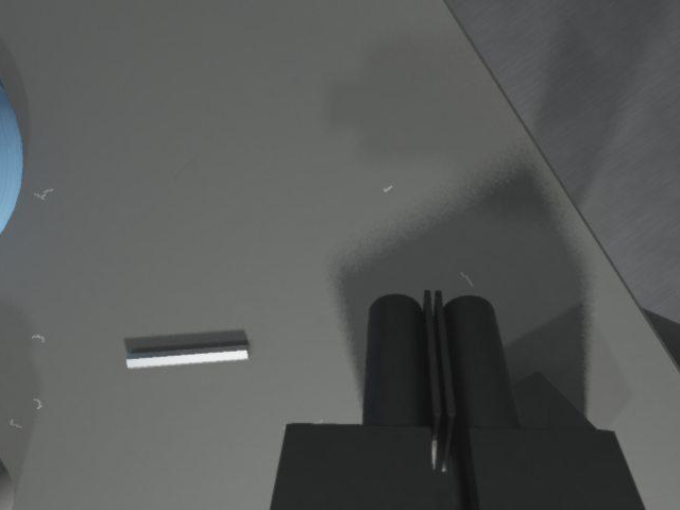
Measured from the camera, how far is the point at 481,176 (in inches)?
8.55

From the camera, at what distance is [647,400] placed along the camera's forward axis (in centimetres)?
23.0

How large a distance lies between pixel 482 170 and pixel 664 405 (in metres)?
0.14

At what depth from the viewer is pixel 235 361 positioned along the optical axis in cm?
22.9

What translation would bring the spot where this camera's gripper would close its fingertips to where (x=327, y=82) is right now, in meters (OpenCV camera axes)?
(-0.025, -0.083, 0.096)

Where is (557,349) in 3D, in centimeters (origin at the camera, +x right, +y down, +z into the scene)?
(9.6, 4.2, 22.7)

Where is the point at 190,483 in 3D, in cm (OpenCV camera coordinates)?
(-6.5, 10.0, 23.7)

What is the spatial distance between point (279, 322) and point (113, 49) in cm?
12.6

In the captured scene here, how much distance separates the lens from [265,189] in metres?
0.22

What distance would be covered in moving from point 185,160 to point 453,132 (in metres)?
0.11

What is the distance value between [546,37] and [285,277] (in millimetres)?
794

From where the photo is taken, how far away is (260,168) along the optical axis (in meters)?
0.22

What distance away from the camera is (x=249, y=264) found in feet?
0.73

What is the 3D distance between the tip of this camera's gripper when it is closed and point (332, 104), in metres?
0.12

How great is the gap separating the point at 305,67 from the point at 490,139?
0.08m

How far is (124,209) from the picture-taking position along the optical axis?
22.1cm

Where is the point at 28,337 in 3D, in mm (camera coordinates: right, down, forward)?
(-128, 34, 229)

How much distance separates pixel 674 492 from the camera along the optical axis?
0.774 ft

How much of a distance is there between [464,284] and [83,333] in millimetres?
161

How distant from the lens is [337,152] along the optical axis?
0.22 m
